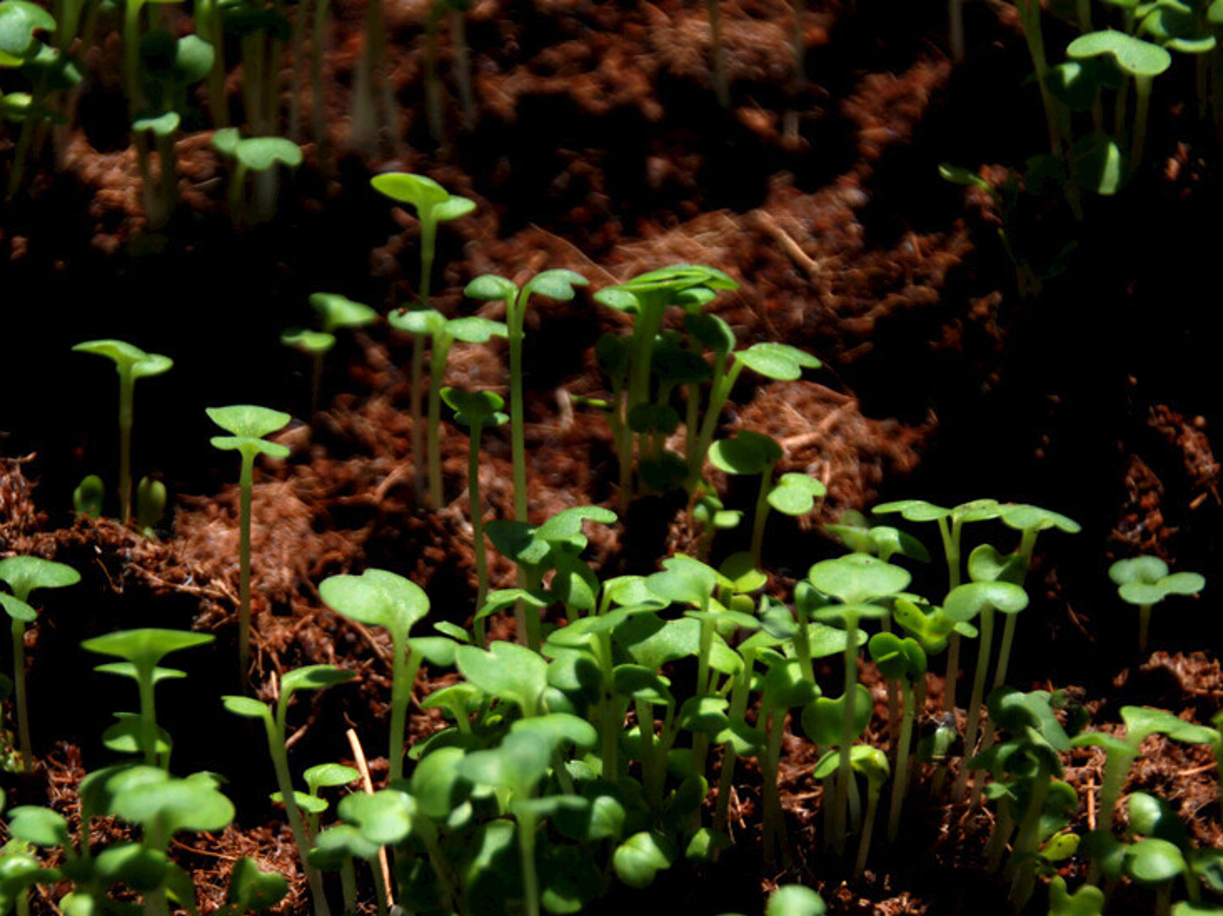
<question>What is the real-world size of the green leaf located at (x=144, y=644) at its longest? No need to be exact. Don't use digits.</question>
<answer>seventeen millimetres</answer>
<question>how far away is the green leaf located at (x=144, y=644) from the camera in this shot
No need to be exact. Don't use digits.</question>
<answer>two hundred twenty millimetres</answer>
